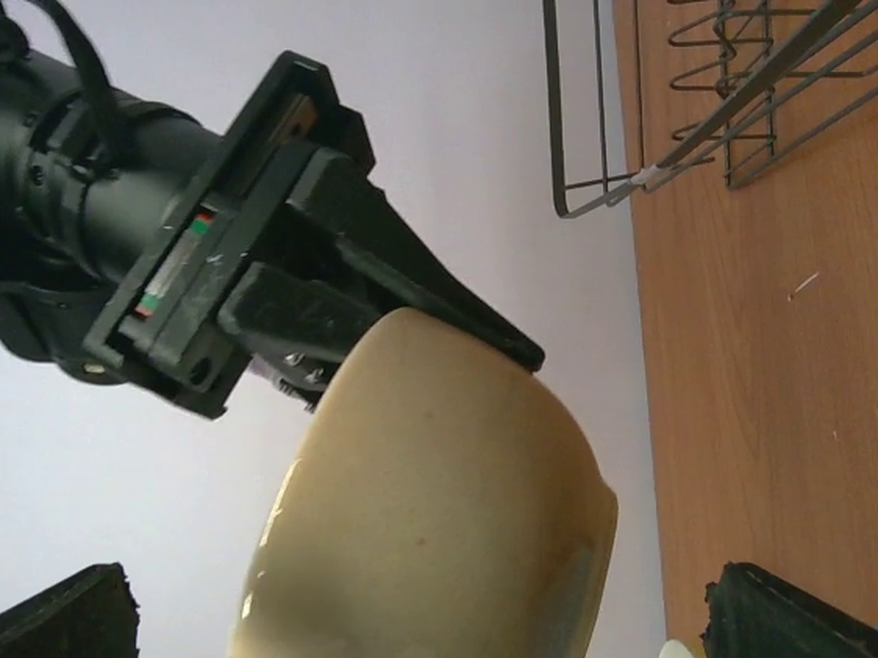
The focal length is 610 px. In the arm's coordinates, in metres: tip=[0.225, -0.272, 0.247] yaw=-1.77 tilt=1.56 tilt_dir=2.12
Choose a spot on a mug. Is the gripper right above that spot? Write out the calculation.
Mug: at (425, 585)
Spot straight below the gripper: right of the picture
Gap right in the picture ≈ -0.003 m
Gap up in the picture ≈ -0.012 m
Picture right, in the arm's axes = (cos(yaw), sin(yaw)) = (cos(-1.77), sin(-1.77)) = (-0.198, -0.980)
Picture up, in the arm's axes = (-sin(yaw), cos(yaw)) = (0.980, -0.198)
Move = gap right * picture right + gap up * picture up = -0.003 * (-0.198, -0.980) + (-0.012) * (0.980, -0.198) = (-0.011, 0.005) m
New position = tip + move = (0.225, -0.272) + (-0.011, 0.005) = (0.214, -0.267) m
Length of the move = sqrt((-0.011)^2 + 0.005^2) = 0.012 m
Lined up (within 0.02 m)? 0.012 < 0.02, so yes
